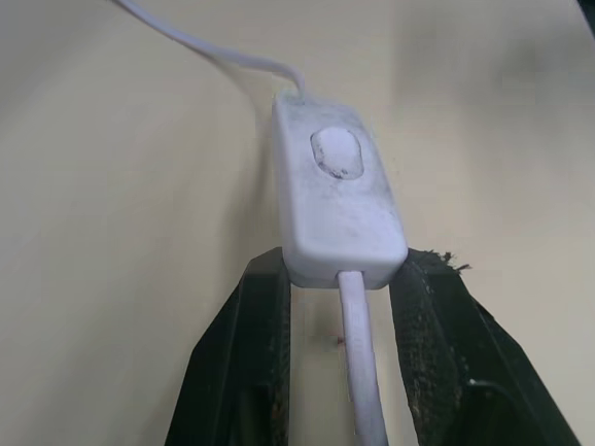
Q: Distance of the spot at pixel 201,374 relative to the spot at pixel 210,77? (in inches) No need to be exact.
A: 6 inches
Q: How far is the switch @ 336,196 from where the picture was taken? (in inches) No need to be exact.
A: 4 inches
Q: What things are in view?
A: Inline switch, cord, dark gripper fingers, pale surface
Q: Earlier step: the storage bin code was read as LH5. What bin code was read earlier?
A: The bin code read earlier was LH5.
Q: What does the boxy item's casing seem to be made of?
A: It seems to be made of hard plastic.
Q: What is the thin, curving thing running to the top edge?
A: A white cable
